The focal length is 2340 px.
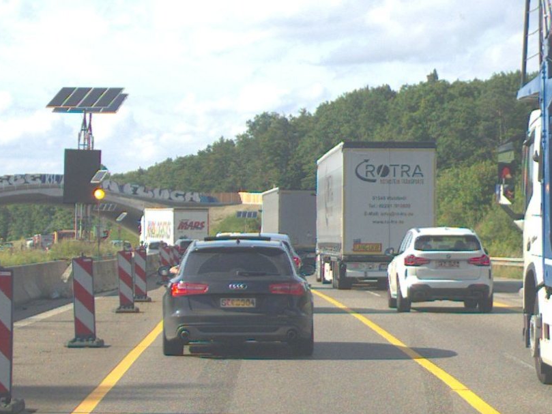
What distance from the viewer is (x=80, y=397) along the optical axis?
2121cm

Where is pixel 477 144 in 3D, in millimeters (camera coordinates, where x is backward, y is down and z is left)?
(-63023, -1674, -5451)

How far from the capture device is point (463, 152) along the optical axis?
63121 mm

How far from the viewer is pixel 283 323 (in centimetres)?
2760

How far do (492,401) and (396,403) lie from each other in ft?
2.95

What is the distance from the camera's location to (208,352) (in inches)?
1112

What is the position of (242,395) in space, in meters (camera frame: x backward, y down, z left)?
(-21.64, 1.73, 0.31)

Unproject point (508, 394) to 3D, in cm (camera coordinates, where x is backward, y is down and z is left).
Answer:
(-2193, 176, -219)

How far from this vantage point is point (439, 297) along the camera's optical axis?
150 feet

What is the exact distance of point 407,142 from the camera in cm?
6323

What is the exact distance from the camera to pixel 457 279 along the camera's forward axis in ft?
147

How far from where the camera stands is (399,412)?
19.9m

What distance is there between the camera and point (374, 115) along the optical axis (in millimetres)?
63179

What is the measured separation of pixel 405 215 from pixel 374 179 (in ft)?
4.20
